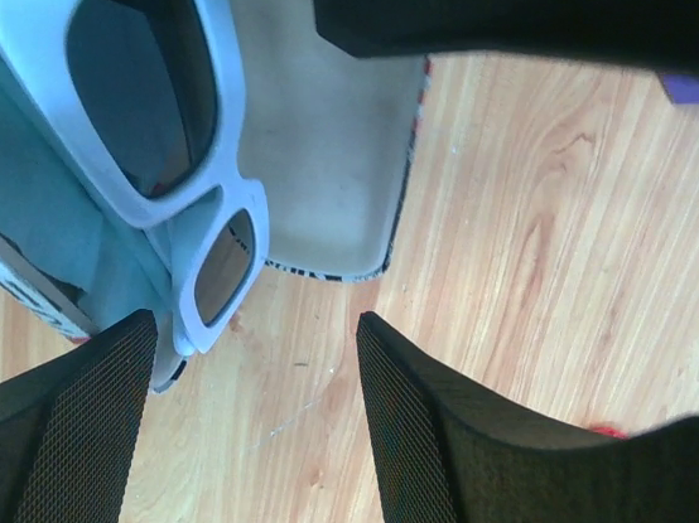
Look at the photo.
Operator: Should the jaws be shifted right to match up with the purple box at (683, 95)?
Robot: Yes
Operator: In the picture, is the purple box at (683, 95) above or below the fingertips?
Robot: Above
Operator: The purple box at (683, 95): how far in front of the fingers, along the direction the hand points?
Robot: 0.145 m
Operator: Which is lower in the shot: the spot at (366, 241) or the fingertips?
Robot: The fingertips
